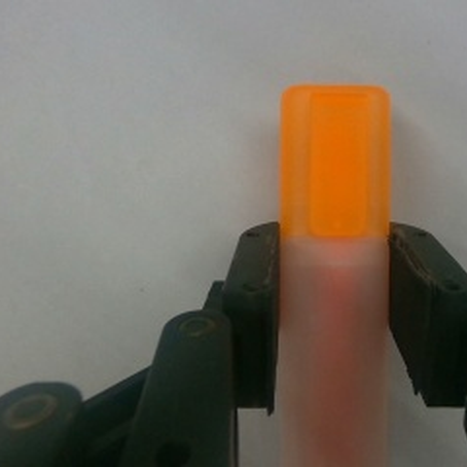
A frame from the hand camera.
Operator: I'd like to know the width of the bright orange cap.
a) 0.023 m
b) 0.005 m
c) 0.011 m
d) 0.002 m
Robot: a
Operator: Distance of the bright orange cap from the lens?
a) 0.015 m
b) 0.026 m
c) 0.085 m
d) 0.047 m
Robot: c
